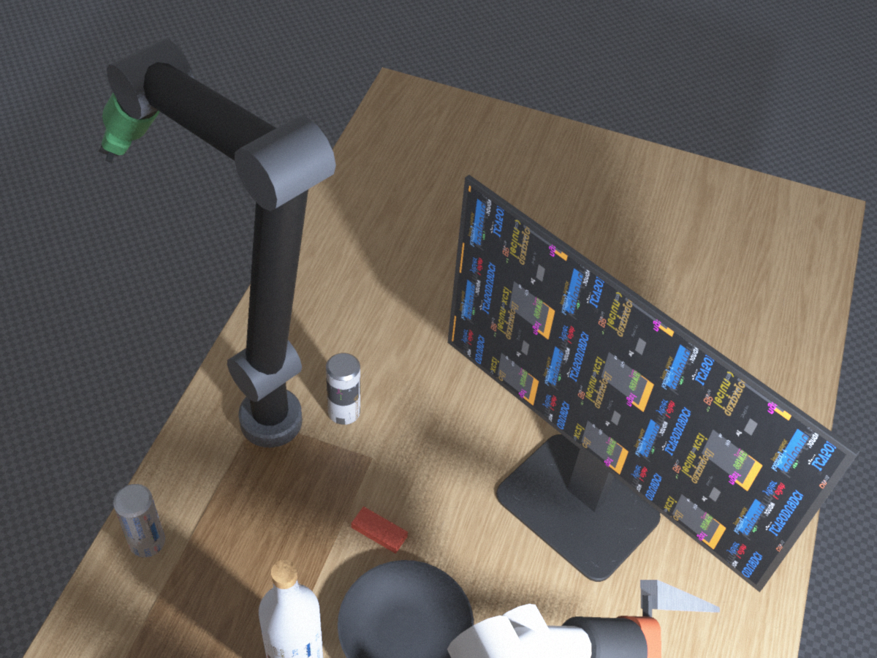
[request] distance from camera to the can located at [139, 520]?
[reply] 1.51 meters
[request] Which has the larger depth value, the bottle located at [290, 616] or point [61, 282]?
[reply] point [61, 282]
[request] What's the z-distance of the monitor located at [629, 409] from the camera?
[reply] 1.43 meters
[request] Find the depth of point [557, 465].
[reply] 1.73 meters
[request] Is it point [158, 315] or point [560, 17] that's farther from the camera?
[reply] point [560, 17]
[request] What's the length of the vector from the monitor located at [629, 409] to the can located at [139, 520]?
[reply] 0.69 meters
